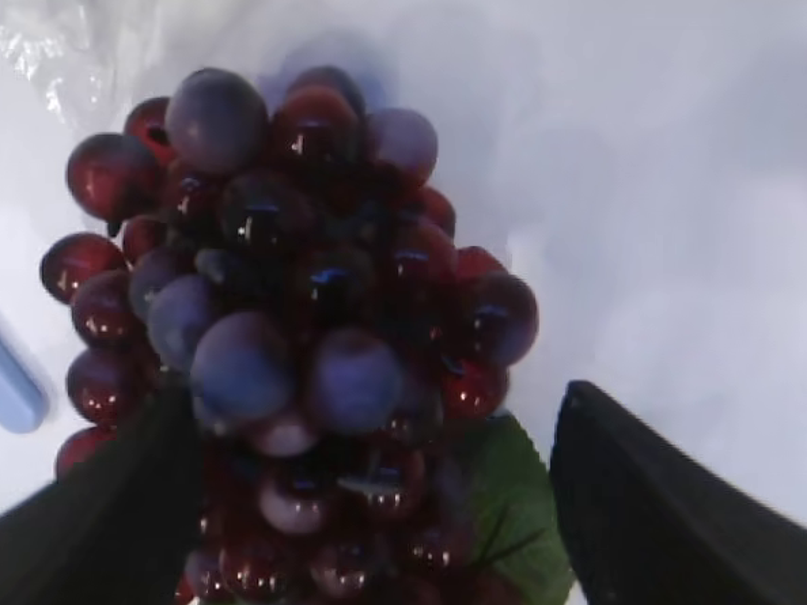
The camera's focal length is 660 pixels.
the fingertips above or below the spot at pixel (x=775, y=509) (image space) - above
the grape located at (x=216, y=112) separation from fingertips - 6.1 cm
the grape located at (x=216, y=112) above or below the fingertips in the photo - above
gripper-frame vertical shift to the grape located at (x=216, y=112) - up by 4.7 cm
